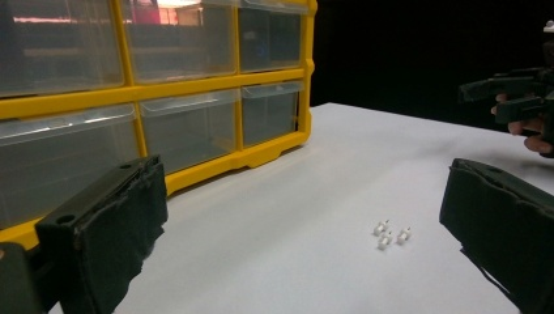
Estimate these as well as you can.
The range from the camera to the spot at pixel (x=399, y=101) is 28.3 in.
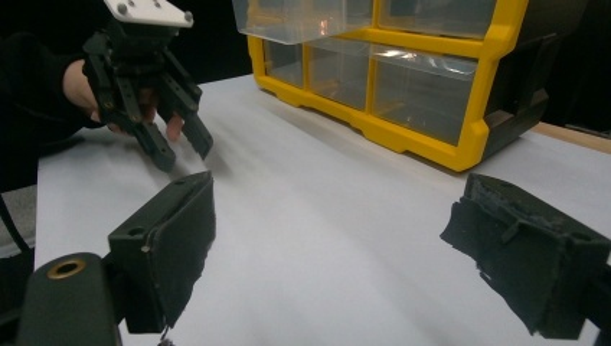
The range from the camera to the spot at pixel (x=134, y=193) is 11.7 in.
